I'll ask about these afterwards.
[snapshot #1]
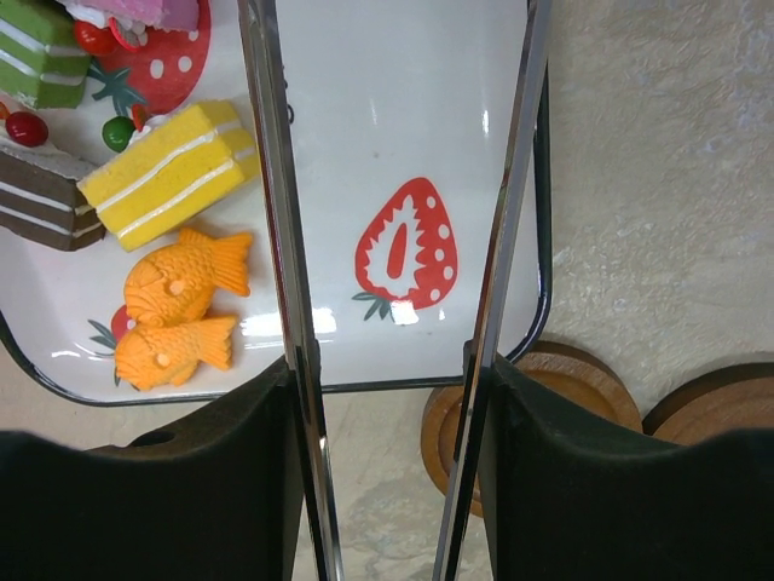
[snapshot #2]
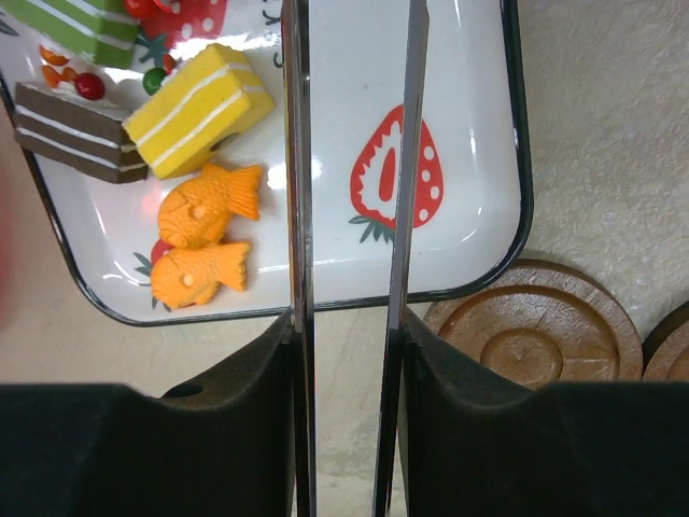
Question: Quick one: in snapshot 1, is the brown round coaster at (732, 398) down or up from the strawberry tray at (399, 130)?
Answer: down

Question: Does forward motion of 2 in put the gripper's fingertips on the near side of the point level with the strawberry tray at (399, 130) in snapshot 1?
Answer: Yes.

